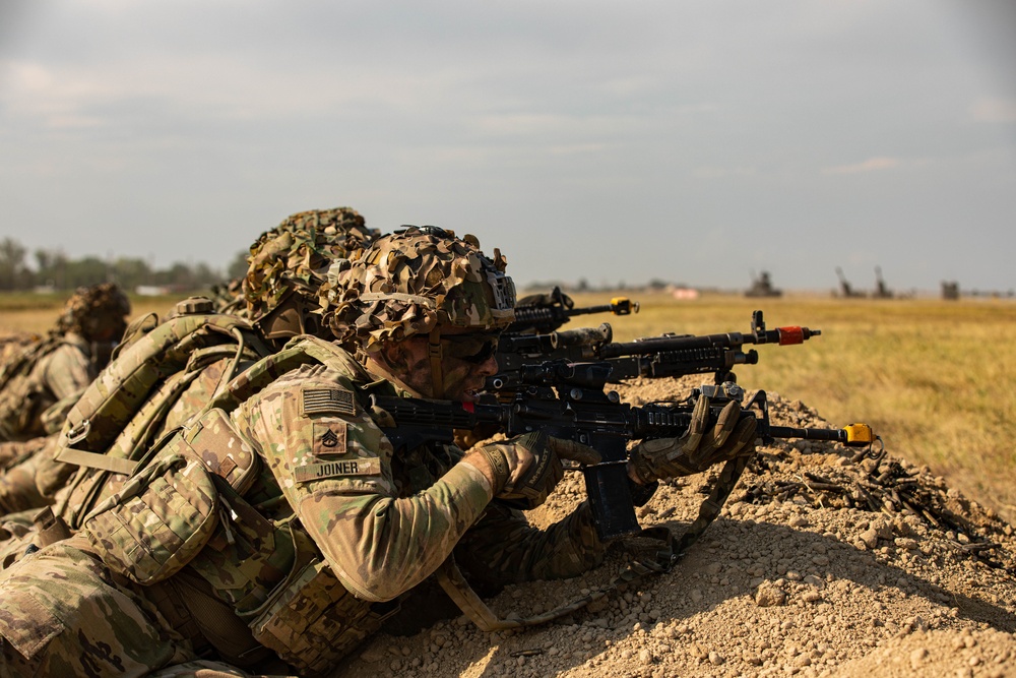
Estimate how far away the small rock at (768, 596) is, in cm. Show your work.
Edges: (754, 594), (786, 594)
Actual span ≈ 14.7 cm
Span in pixels = 786 - 754 = 32 px
Focal length ≈ 910 px
Depth = focal length * actual span / span in pixels = 910 * 14.7 / 32 = 418.0 cm
